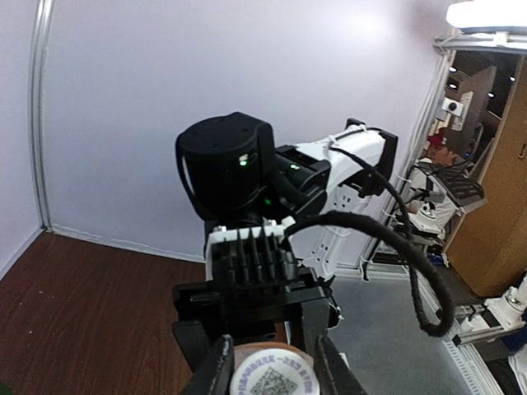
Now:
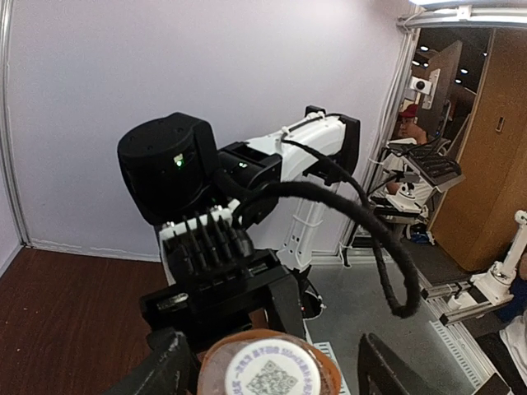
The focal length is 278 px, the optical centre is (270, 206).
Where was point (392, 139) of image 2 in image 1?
[421, 158]
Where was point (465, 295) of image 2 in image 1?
[478, 318]
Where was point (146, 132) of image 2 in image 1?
[208, 126]
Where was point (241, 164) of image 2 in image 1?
[293, 167]
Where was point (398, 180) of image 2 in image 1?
[423, 199]
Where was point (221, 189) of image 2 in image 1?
[277, 190]
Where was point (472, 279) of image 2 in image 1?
[486, 303]
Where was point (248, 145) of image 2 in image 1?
[297, 149]
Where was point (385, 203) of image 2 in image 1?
[406, 221]
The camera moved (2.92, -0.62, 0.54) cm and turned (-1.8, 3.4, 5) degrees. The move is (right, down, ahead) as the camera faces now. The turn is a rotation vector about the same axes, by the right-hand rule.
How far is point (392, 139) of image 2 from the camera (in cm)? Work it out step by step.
In image 1: (421, 158)
Lens distortion: too large to triangulate
Depth by eye ~ 69.7 cm
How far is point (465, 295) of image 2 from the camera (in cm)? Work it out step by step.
In image 1: (478, 318)
Lens distortion: too large to triangulate
Depth by eye ~ 76.2 cm
